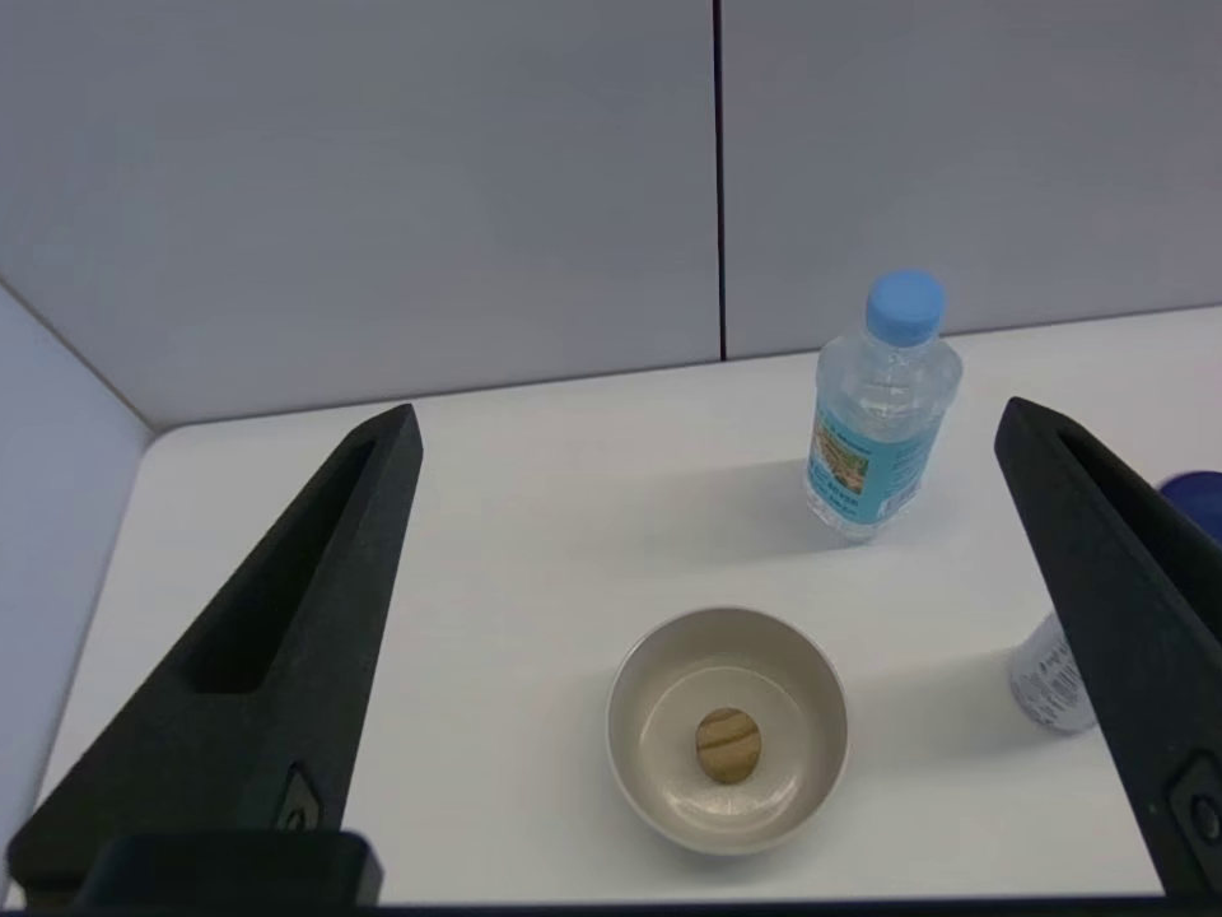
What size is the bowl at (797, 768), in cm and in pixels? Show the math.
Real span: about 11.7 cm
Edges: (727, 608), (727, 853)
Span in the image = 853 - 608 = 245 px
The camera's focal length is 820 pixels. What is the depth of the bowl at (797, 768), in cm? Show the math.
Distance = focal length * real span / span in the image = 820 * 11.7 / 245 = 39.2 cm
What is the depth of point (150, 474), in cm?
57.3
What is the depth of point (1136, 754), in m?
0.089
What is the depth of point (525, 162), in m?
0.428
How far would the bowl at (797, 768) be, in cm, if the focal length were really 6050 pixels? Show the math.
Distance = focal length * real span / span in the image = 6050 * 11.7 / 245 = 288.9 cm
